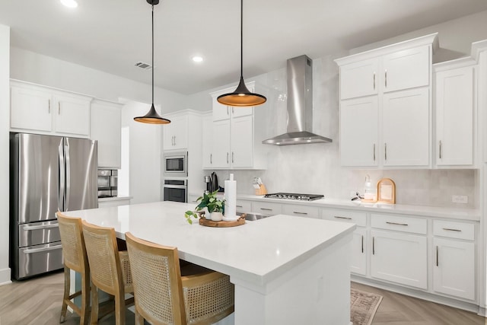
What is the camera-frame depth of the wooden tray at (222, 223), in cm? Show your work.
Edge pixels: (198, 221), (245, 220)
Actual size across the view ≈ 33.3 cm
Apparent size = √((245 - 198)² + (221 - 220)²) = 47 px
Focal length ≈ 280 px
Distance = focal length · actual size / apparent size = 280 · 33.3 / 47 = 198.4 cm
